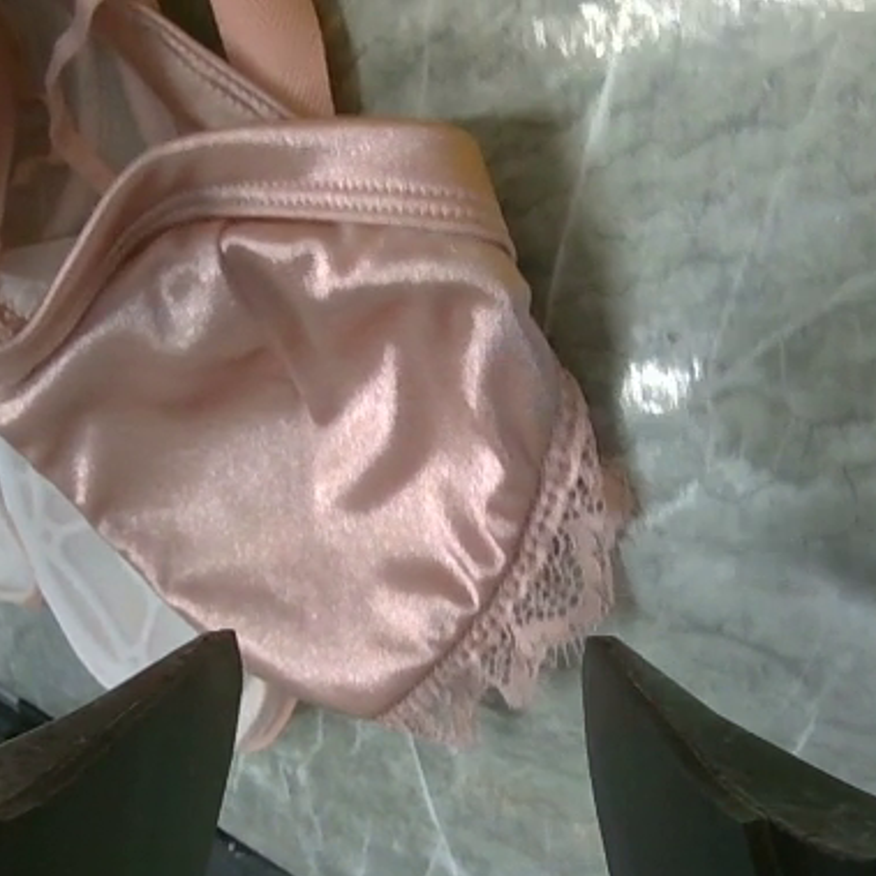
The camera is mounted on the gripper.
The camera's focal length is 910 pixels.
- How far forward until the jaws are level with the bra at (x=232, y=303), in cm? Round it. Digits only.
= 7
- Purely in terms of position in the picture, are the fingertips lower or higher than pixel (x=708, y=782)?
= higher
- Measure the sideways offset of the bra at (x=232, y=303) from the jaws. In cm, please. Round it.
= left 4
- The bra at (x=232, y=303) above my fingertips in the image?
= yes
